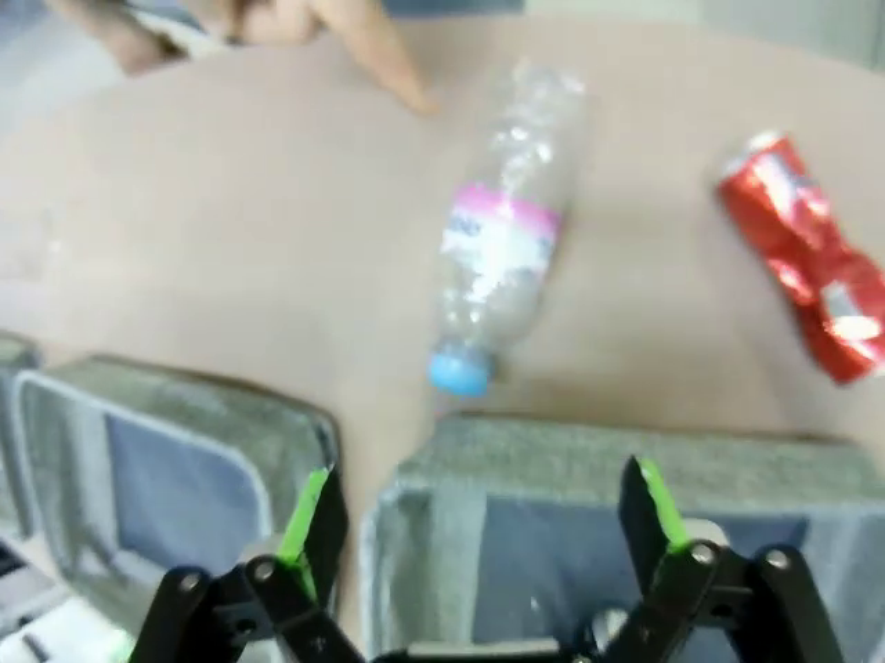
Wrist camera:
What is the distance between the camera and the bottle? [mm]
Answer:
approximately 225 millimeters
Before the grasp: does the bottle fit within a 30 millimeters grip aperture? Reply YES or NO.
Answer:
NO
